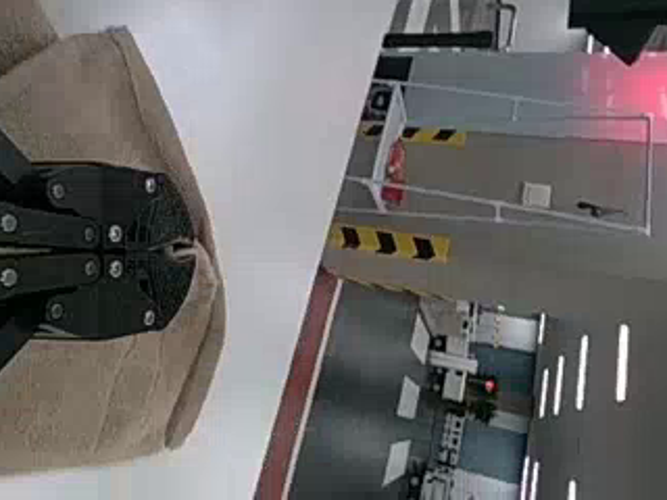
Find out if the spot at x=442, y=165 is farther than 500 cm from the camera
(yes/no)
no
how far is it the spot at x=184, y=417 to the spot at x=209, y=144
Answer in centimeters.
about 23 cm
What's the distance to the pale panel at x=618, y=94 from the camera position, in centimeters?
about 230 cm
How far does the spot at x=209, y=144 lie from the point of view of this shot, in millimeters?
about 389 mm
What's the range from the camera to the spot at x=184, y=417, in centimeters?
about 36 cm
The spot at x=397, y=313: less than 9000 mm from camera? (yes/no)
yes
